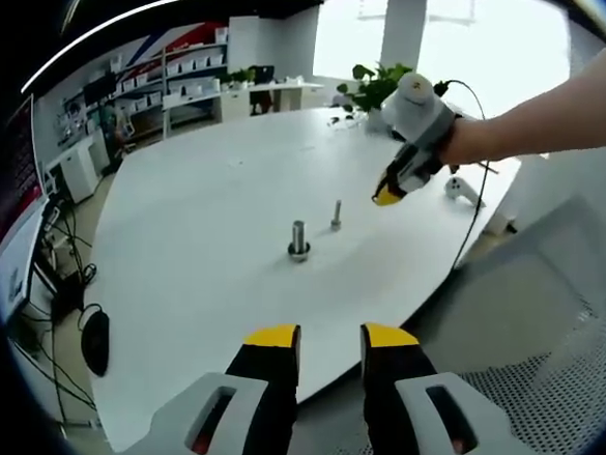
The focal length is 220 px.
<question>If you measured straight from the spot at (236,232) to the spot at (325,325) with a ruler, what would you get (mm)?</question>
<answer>239</answer>
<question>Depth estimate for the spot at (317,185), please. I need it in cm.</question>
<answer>53.6</answer>
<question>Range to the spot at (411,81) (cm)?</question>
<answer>16.8</answer>
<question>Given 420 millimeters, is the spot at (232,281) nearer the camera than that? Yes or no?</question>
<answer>Yes</answer>
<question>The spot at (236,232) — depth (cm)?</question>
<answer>40.7</answer>
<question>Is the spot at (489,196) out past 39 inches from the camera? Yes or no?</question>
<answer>No</answer>
